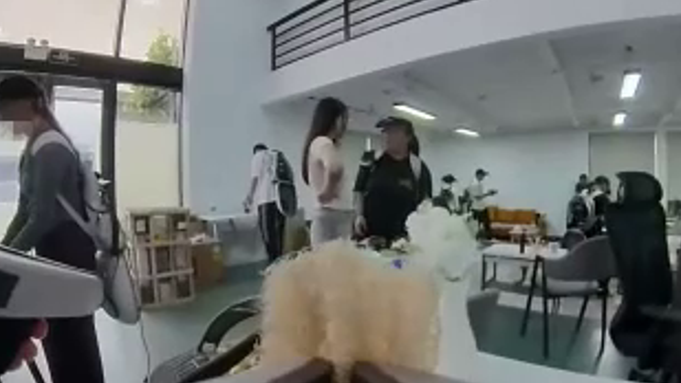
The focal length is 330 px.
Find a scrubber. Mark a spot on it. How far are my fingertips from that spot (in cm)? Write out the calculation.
Where the fingertips would meet: at (322, 350), depth: about 10.7 cm
Scrubber: at (347, 302), depth: about 11.9 cm
Forward = object depth - fingertip depth = 11.9 - 10.7 = 1.2 cm
Right of the fingertips: about 0.9 cm
Down from the fingertips: about -1.3 cm
Total distance = sqrt(forward^2 + right^2 + down^2) = sqrt(1.2^2 + 0.9^2 + (-1.3)^2) = 2.0 cm
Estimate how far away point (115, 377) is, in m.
1.57
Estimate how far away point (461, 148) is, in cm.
590.3
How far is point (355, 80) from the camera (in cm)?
409.3
